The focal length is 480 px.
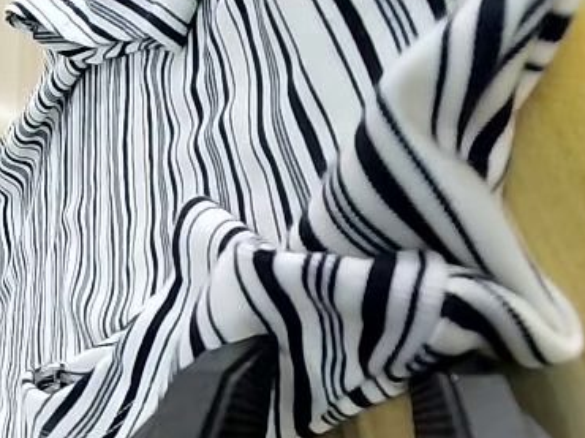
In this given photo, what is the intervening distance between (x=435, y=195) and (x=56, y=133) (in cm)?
29.2

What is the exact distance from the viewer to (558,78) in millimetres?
84

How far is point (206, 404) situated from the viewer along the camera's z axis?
0.220 feet

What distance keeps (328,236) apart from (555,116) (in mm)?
45

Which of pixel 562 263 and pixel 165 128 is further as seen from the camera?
pixel 165 128

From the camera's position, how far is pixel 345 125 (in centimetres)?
11.8

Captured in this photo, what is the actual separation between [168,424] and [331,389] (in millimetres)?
44

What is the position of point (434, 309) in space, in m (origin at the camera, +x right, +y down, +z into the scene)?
(0.023, 0.015, 0.075)

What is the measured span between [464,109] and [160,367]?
114 mm

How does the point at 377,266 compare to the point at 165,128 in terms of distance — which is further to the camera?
the point at 165,128

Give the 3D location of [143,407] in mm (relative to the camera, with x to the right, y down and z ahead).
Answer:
(-46, 58, 145)

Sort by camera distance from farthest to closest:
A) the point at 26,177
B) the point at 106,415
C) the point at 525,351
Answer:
the point at 26,177 > the point at 106,415 > the point at 525,351

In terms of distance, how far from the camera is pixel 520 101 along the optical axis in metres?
0.09

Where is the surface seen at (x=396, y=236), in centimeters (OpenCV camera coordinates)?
(1.8, 0.3, 8.2)

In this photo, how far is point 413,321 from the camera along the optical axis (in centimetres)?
7.8

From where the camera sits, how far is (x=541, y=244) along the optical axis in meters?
0.08

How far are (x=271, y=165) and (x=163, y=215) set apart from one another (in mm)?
65

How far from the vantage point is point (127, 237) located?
0.687 ft

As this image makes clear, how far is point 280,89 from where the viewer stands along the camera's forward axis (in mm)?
140

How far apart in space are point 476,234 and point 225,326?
0.169 feet

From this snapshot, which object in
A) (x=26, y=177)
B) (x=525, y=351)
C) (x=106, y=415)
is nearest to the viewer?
(x=525, y=351)

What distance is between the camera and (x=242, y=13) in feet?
0.54

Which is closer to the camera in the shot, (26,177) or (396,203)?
(396,203)
